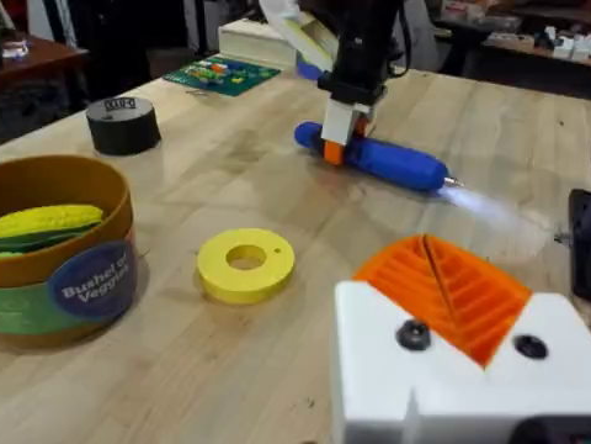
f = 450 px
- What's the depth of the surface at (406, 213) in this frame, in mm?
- around 504 mm
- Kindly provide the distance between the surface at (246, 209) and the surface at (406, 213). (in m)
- around 0.181 m
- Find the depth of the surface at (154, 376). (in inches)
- around 12.9 in
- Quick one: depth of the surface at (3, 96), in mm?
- around 3120 mm
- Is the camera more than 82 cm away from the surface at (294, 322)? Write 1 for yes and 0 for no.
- 0
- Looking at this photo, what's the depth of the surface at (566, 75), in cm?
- around 148.1 cm
